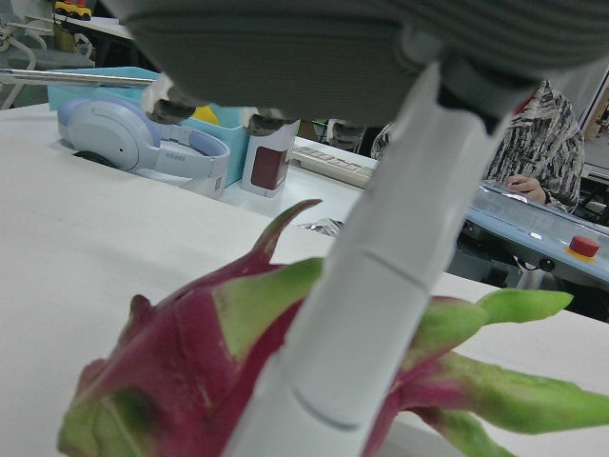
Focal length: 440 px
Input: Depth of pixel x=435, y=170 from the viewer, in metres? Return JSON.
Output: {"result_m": 0.069}
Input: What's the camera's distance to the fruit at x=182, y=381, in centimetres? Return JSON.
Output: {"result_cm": 12.6}
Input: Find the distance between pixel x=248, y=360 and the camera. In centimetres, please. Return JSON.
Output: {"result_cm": 12.5}
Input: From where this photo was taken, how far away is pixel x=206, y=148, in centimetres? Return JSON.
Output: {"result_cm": 61.1}
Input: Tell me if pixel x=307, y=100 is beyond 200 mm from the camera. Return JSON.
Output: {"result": false}
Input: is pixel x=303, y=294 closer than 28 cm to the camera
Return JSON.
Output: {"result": true}
